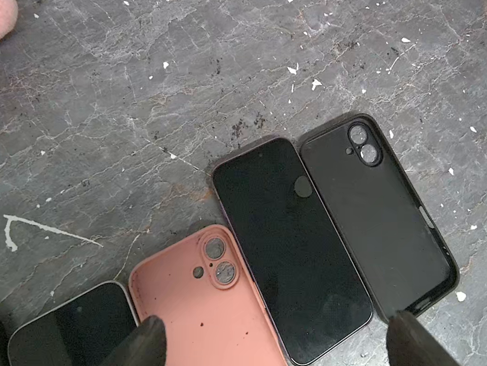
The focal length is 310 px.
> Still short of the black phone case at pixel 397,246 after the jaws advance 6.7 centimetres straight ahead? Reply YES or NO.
YES.
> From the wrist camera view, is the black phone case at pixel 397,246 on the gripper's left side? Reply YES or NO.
NO.
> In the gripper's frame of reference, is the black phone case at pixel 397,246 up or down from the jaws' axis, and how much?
Down: 8.1 centimetres.
